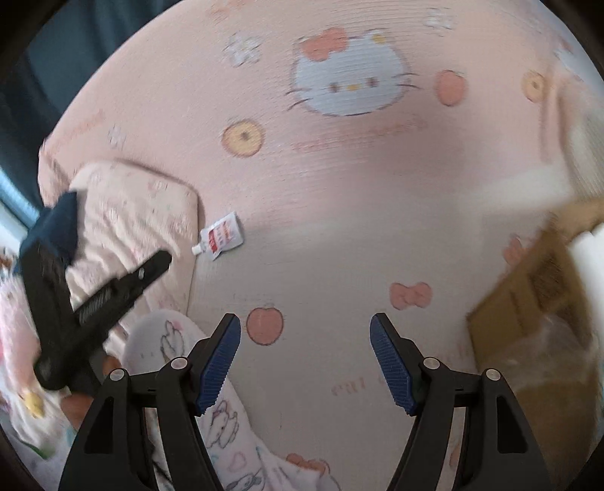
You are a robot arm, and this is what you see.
depth of the surface at (x=172, y=218):
15.1 inches
straight-line distance the surface at (x=363, y=239) to the surface at (x=181, y=256):
12.1 inches
the surface at (x=309, y=140) camera depth:
13.7 inches
less depth (the surface at (x=181, y=256) vs the surface at (x=363, y=239)):
the surface at (x=363, y=239)
Distance (the surface at (x=465, y=118), the surface at (x=170, y=241)):
22.9 inches
distance camera to the surface at (x=479, y=189):
12.7 inches
